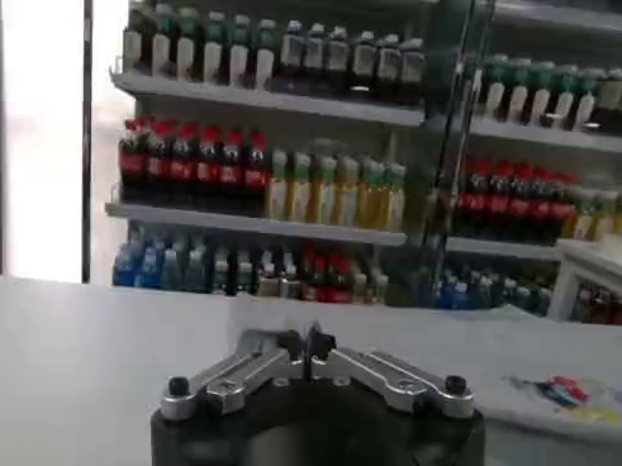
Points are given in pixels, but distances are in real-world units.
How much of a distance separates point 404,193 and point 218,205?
1.872 feet

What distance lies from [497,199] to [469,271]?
0.884ft

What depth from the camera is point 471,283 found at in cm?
141.4

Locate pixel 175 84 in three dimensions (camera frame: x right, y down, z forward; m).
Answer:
(-0.375, -0.411, 1.130)

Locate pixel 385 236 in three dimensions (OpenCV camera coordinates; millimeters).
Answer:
(222, 10, 1283)

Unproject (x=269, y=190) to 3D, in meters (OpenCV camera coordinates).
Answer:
(-0.126, -0.125, 1.234)

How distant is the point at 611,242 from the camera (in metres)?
1.12

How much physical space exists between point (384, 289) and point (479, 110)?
62.2 cm

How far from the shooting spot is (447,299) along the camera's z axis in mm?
1374

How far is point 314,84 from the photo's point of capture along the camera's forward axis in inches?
48.84

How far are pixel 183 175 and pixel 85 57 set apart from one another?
378 mm

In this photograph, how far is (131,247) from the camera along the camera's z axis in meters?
1.28

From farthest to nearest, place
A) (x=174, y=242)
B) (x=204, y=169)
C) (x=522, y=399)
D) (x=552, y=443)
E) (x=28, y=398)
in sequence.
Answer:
(x=174, y=242)
(x=204, y=169)
(x=522, y=399)
(x=552, y=443)
(x=28, y=398)

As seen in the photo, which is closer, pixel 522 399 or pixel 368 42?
pixel 522 399

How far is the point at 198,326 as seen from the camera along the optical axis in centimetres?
40.6

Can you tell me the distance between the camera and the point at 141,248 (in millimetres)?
1303

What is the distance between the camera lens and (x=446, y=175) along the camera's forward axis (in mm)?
1158

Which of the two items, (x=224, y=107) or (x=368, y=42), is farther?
(x=224, y=107)

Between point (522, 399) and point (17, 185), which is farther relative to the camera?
point (17, 185)

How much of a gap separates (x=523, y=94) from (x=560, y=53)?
0.46 meters

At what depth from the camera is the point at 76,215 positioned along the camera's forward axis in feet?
5.87

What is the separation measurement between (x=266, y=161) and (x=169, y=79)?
35.3 centimetres

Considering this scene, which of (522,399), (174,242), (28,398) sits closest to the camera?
(28,398)
